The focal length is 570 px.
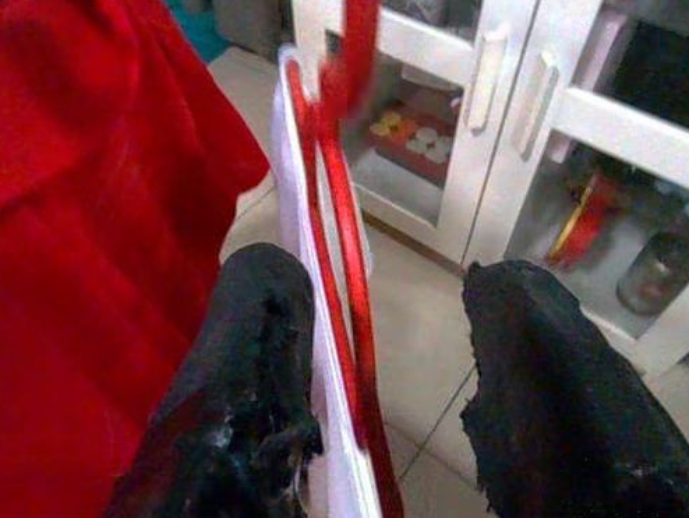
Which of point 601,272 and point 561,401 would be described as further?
point 601,272

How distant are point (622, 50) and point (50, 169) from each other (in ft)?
2.066

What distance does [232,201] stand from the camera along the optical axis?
0.481m

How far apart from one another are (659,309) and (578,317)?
2.953 ft

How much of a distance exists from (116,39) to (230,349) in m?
0.183

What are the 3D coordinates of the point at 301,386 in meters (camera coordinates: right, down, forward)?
(-0.006, 0.017, 0.076)

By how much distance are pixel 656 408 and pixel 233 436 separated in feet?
0.163

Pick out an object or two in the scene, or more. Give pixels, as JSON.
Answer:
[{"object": "red hanger", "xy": [343, 194]}]

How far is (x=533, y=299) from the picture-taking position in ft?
0.274

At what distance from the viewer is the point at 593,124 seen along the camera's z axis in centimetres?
64.6

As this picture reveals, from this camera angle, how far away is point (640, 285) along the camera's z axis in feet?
2.855

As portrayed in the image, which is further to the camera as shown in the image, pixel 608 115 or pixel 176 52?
pixel 608 115

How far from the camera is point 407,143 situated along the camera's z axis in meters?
1.064

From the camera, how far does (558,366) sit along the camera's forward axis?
0.072 metres

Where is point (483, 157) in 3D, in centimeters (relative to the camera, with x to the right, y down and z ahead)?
(19.5, -14.4, 79.1)

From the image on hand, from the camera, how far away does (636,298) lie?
88.3cm

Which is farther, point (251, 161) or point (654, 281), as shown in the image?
point (654, 281)

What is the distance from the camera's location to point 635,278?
0.874m
